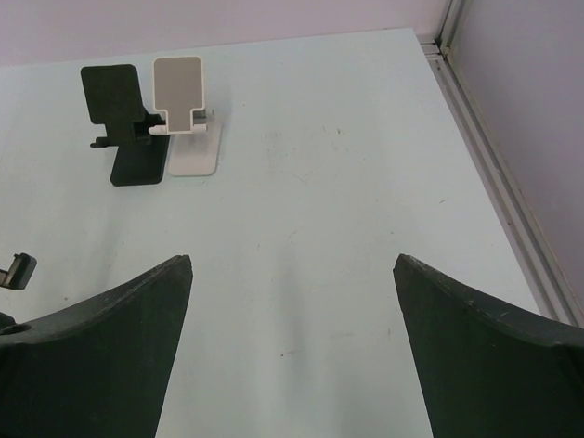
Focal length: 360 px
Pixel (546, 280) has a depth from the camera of 43.4 cm.
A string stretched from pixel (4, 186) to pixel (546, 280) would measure 72.3 cm.
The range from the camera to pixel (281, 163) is 50.1 cm.
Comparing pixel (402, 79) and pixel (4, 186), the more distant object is pixel (402, 79).
